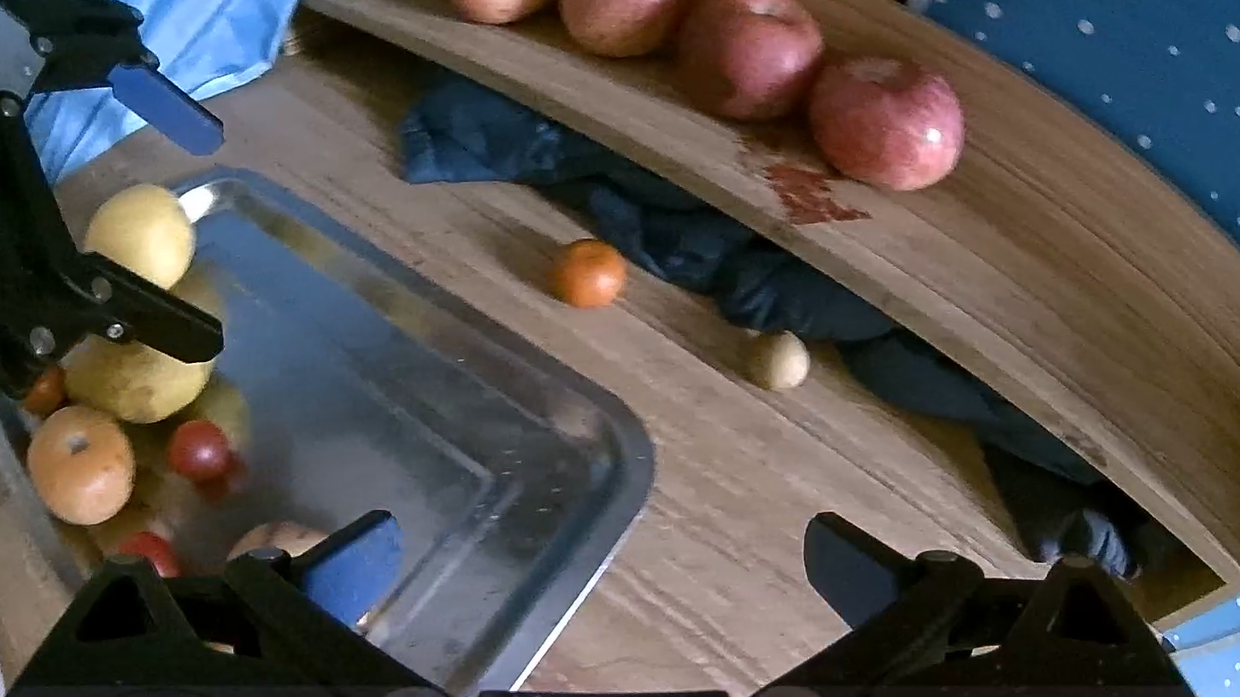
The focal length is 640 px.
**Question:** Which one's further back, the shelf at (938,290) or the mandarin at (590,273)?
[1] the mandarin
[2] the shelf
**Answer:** [1]

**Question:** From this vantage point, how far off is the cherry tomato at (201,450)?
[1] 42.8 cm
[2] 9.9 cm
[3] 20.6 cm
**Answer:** [3]

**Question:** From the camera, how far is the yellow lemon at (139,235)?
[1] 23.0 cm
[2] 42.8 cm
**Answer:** [1]

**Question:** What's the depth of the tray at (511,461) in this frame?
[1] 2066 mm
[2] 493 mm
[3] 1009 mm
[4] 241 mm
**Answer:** [4]

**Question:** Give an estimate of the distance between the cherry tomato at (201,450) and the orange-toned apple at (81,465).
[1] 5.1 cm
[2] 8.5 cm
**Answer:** [1]

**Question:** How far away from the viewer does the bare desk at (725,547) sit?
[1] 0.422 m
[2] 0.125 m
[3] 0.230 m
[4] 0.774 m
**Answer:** [3]

